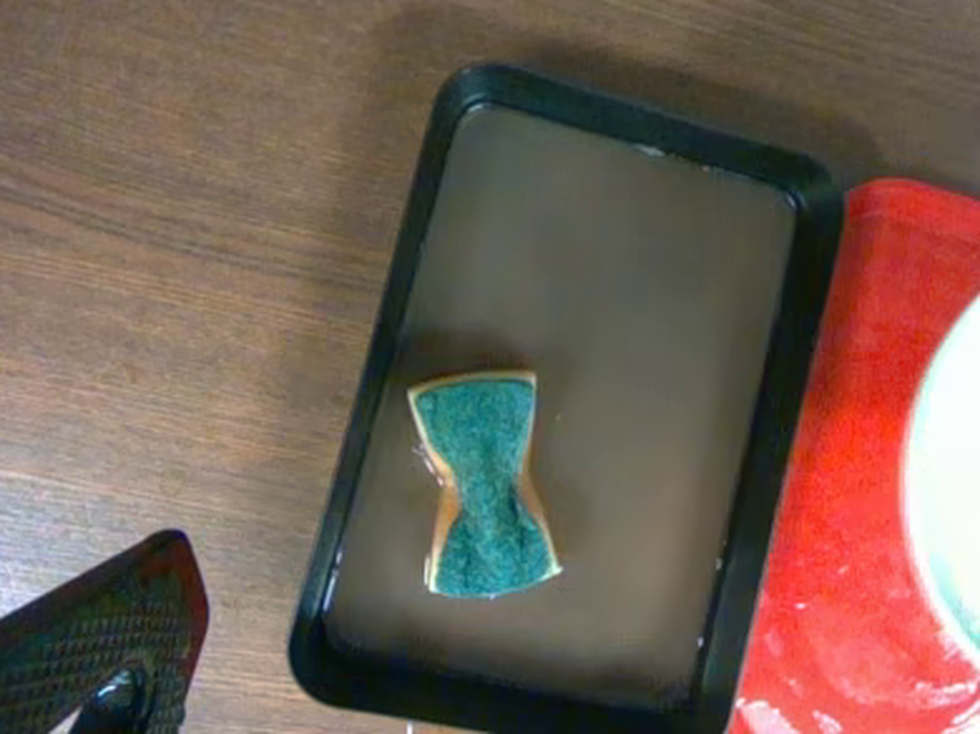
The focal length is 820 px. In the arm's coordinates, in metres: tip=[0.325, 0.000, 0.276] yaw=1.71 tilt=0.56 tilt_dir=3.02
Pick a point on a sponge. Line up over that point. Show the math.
Sponge: pixel (493, 556)
Where the gripper would land: (506, 412)
Error right in the image: about -0.004 m
Error up in the image: about -0.060 m
Image right, in the arm's axes = (cos(yaw), sin(yaw)) = (cos(1.71), sin(1.71)) = (-0.139, 0.990)
Image up, in the arm's axes = (-sin(yaw), cos(yaw)) = (-0.990, -0.139)
Move = error right * image right + error up * image up = -0.004 * (-0.139, 0.990) + (-0.060) * (-0.990, -0.139) = (0.060, 0.004) m
Target = tip + move = (0.325, 0.000) + (0.060, 0.004) = (0.385, 0.004) m
Length of the move = sqrt(0.060^2 + 0.004^2) = 0.060 m
Lined up already (within 0.02 m)? 0.060 >= 0.02, so no
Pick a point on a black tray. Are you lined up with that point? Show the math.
Black tray: pixel (365, 682)
Where the gripper would land: (506, 412)
Error right in the image: about -0.056 m
Error up in the image: about -0.113 m
Image right, in the arm's axes = (cos(yaw), sin(yaw)) = (cos(1.71), sin(1.71)) = (-0.139, 0.990)
Image up, in the arm's axes = (-sin(yaw), cos(yaw)) = (-0.990, -0.139)
Move = error right * image right + error up * image up = -0.056 * (-0.139, 0.990) + (-0.113) * (-0.990, -0.139) = (0.120, -0.040) m
Target = tip + move = (0.325, 0.000) + (0.120, -0.040) = (0.445, -0.040) m
Length of the move = sqrt(0.120^2 + (-0.040)^2) = 0.126 m
Lined up (within 0.02 m)? 0.126 >= 0.02, so no
